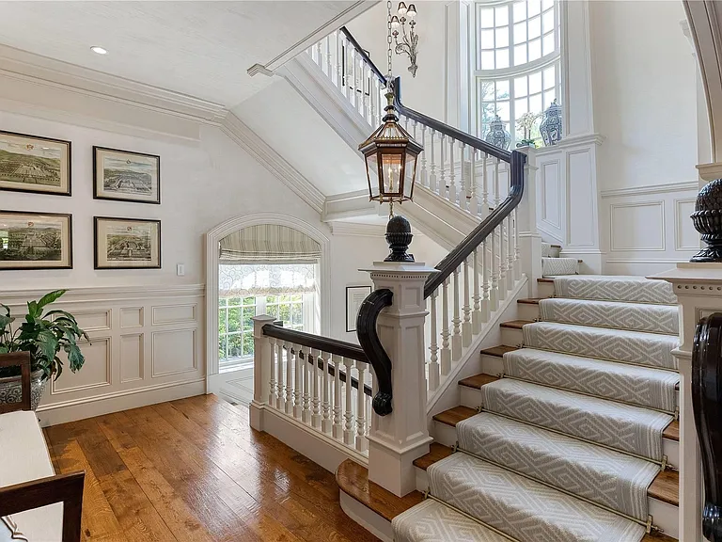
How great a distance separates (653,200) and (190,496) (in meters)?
4.35

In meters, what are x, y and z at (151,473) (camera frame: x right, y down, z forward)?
(-1.32, 1.28, 2.55)

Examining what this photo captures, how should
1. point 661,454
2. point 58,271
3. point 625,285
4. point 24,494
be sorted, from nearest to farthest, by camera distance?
point 24,494 < point 661,454 < point 625,285 < point 58,271

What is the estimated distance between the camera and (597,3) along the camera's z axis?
4000mm

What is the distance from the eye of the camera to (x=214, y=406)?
384 centimetres

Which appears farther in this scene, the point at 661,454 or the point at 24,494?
the point at 661,454

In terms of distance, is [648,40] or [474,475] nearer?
[474,475]

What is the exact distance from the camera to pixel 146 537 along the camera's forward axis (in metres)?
1.95

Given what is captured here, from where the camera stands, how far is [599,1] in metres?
3.99

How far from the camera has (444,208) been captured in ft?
11.9

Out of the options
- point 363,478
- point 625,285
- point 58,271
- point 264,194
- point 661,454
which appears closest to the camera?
point 661,454

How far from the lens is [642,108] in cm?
373

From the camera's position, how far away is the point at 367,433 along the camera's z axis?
7.88 ft

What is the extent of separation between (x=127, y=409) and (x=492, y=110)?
5.30 m

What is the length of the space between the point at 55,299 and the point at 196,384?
1.57 meters

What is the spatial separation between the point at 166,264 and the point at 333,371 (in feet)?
7.77

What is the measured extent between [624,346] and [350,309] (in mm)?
3813

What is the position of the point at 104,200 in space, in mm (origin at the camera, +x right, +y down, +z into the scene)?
(-2328, -637, 3666)

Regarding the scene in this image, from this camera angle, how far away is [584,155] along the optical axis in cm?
400

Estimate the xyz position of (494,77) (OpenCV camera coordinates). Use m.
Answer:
(1.70, -2.47, 5.16)

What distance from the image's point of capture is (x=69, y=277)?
11.4 ft

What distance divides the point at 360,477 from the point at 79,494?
145 centimetres

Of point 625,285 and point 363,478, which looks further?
point 625,285
